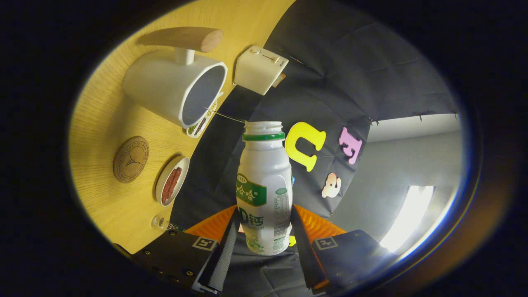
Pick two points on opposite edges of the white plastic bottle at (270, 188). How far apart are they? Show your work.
Physical span ≈ 4.8 cm
Endpoints: (236, 188), (292, 188)
Span in pixels = 292 − 236 = 56 px
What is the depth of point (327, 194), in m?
1.037
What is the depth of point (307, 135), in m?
0.964
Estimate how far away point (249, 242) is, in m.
0.126
